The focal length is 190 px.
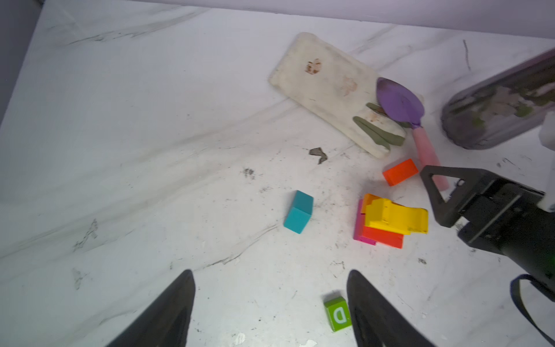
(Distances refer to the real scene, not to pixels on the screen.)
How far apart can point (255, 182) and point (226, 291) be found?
0.506 ft

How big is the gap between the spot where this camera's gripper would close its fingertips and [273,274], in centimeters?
21.6

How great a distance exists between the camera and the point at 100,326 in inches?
10.44

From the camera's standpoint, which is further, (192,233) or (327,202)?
(327,202)

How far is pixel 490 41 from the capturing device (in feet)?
1.33

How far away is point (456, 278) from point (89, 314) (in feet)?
1.76

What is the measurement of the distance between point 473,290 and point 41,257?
64.2 centimetres

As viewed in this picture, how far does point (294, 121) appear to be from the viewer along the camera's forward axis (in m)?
0.34

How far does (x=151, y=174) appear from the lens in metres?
0.31

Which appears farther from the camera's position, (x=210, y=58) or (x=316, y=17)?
(x=316, y=17)

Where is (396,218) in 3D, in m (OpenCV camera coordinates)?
(0.157, 0.057, 0.248)

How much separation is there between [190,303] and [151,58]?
0.41 meters

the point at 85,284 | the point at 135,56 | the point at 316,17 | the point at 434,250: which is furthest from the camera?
the point at 316,17

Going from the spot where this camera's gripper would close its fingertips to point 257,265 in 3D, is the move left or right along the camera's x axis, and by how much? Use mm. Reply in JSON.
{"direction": "left", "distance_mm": 22}

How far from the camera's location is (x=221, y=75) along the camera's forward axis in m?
0.36

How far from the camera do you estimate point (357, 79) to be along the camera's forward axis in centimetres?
35.7

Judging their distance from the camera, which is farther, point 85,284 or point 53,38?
point 53,38

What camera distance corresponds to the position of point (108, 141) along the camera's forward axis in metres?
0.32

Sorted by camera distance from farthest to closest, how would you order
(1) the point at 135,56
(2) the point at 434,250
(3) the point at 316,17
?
(3) the point at 316,17 > (1) the point at 135,56 > (2) the point at 434,250

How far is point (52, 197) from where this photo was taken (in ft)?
0.98

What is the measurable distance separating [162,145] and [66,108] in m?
0.18

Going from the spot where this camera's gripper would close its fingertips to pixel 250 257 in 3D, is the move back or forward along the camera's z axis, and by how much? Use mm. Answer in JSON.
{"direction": "forward", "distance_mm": 199}

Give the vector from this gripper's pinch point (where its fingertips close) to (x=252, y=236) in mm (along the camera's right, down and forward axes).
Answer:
(-29, 42, 205)

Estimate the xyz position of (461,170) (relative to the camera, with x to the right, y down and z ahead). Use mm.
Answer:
(207, 0, 214)

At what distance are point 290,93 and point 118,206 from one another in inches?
12.86

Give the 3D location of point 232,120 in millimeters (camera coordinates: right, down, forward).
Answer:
(-70, -82, 339)

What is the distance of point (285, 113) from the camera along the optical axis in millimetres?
347
